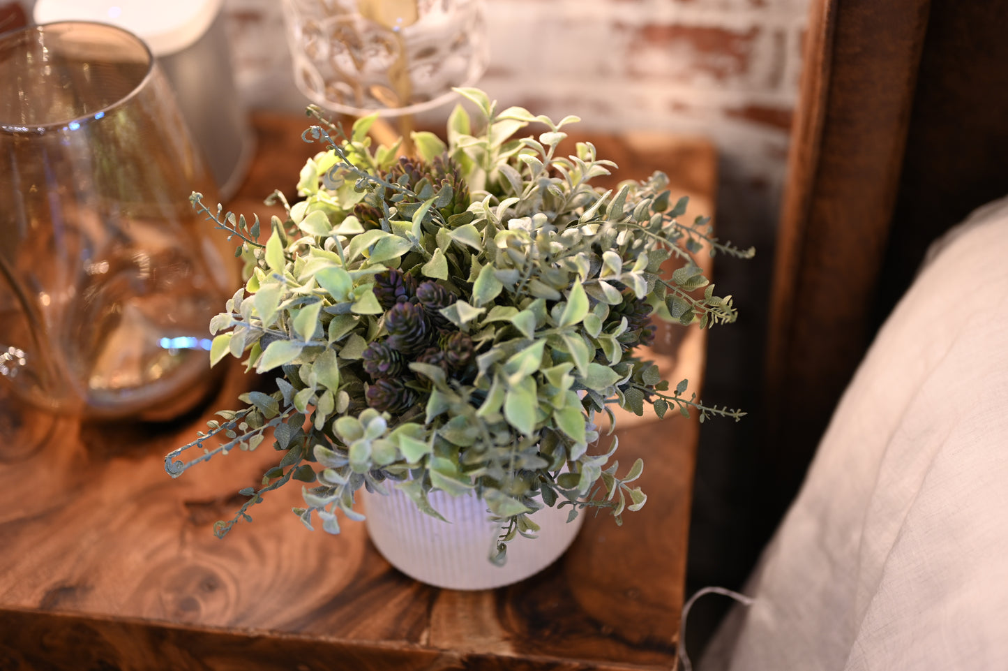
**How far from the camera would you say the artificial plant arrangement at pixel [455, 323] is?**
59.5cm.

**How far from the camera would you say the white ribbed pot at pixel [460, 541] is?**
67.6cm.

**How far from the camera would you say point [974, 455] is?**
65.4cm.

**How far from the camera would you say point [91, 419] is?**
81.0cm.

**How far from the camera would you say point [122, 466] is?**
79.2cm.

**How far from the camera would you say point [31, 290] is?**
78.3cm.

